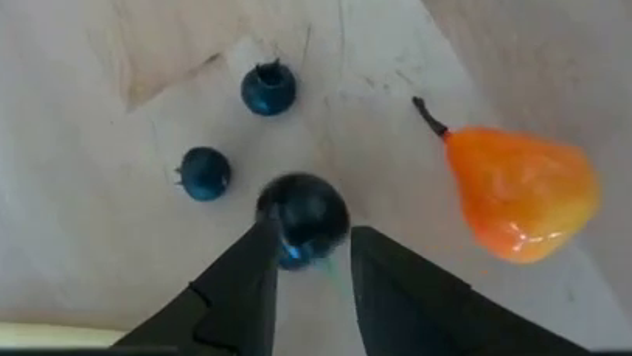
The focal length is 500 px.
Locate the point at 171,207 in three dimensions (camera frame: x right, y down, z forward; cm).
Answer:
(-4.3, 0.9, 14.7)

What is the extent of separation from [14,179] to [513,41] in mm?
153

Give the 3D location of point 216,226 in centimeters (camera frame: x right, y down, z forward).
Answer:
(-2.9, 1.4, 14.6)

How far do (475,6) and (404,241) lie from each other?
68mm

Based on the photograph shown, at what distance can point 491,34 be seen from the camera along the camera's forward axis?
14.1 centimetres

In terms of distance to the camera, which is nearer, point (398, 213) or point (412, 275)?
point (412, 275)

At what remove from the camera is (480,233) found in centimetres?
12.5

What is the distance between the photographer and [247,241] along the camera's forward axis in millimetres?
96

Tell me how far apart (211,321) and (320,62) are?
9.5 centimetres

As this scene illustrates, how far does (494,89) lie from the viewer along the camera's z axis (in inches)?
5.57

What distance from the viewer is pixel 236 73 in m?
0.145

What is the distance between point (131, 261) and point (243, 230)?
36 millimetres

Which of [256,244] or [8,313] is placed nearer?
[256,244]

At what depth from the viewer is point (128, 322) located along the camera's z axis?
0.488 feet

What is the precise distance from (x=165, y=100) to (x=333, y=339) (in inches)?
3.34

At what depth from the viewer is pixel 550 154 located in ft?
0.393

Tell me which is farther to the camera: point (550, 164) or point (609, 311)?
point (609, 311)

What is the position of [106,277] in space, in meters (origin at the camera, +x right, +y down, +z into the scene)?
(-0.064, 0.030, 0.149)

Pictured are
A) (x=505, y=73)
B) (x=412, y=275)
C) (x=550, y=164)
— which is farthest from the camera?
(x=505, y=73)

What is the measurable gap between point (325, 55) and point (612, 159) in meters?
0.082

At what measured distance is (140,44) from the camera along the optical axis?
14.6 centimetres

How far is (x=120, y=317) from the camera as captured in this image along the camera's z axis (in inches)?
5.86

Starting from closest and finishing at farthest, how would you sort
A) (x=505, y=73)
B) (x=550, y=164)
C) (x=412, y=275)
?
(x=412, y=275) → (x=550, y=164) → (x=505, y=73)
